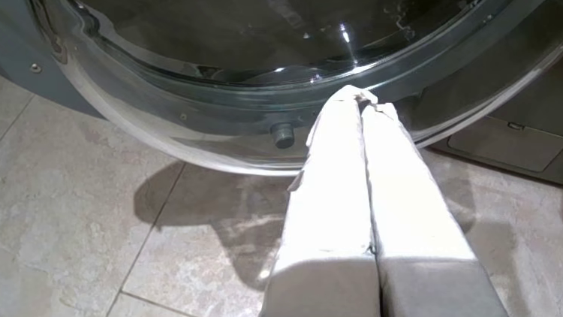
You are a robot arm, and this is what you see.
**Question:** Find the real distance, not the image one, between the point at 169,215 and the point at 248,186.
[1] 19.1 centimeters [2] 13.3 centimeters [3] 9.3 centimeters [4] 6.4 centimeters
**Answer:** 2

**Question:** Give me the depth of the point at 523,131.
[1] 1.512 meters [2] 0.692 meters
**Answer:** 2

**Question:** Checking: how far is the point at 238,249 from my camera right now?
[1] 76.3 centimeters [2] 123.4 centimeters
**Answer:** 1

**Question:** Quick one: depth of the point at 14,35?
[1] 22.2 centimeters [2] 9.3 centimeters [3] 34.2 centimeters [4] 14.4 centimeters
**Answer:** 3

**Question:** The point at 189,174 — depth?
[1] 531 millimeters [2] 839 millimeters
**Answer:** 2

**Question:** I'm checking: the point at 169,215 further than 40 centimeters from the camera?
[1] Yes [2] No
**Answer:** 1

